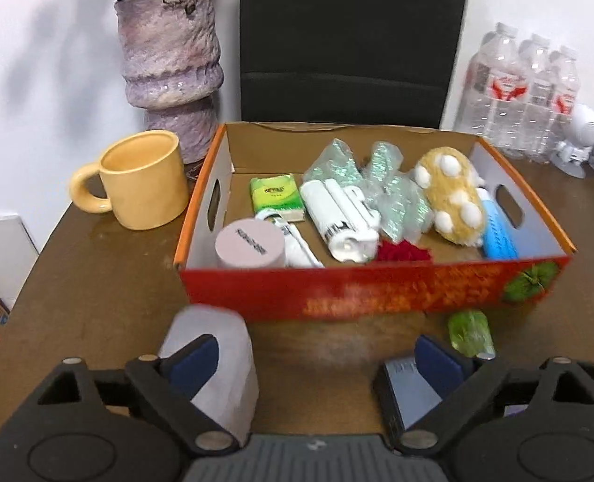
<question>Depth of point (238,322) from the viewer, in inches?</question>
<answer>7.1 in.</answer>
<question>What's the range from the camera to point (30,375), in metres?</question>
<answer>0.222 m.</answer>
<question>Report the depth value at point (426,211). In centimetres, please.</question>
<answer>31.4 cm.</answer>
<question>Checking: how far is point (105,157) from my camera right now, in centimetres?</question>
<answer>33.8 cm.</answer>
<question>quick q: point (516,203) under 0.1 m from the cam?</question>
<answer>No.</answer>
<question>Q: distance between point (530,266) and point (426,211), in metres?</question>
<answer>0.112 m.</answer>
